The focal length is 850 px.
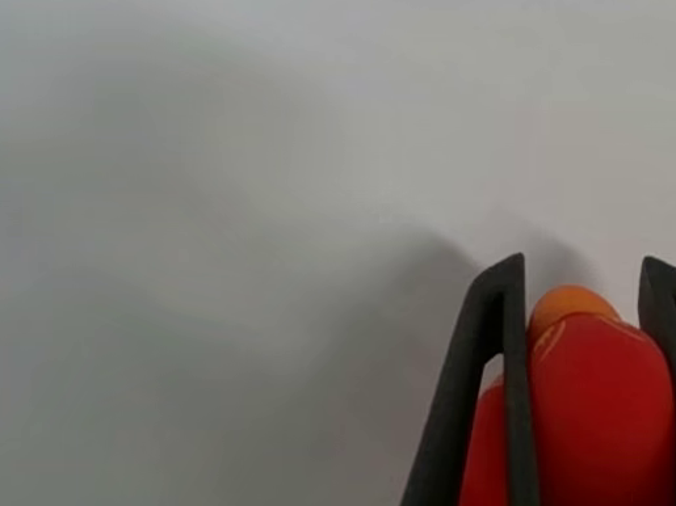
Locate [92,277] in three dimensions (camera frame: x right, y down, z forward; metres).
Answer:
(-0.043, 0.005, 0.167)

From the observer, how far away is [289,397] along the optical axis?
15.2cm

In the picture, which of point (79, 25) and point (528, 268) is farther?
point (79, 25)

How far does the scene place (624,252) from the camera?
14.2 centimetres

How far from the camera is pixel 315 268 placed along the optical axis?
0.513 feet

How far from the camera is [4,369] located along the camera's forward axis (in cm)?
16.8

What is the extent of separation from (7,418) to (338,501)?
6.2 cm

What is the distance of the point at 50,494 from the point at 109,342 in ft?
0.09

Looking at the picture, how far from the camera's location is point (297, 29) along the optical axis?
0.17 m

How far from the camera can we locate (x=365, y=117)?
0.527ft

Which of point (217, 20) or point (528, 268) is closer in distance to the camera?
point (528, 268)

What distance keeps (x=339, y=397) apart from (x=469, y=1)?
0.252 ft

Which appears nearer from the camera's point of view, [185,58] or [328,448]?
[328,448]

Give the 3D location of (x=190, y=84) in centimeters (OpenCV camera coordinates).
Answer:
(-2.6, -3.1, 17.1)

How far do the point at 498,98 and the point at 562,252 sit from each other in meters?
0.03

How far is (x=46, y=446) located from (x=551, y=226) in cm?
9.8

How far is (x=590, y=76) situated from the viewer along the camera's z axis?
0.496ft

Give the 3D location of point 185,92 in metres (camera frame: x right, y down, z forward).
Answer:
(-0.027, -0.030, 0.171)

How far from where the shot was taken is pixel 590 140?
0.487 feet

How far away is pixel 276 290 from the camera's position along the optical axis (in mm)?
157
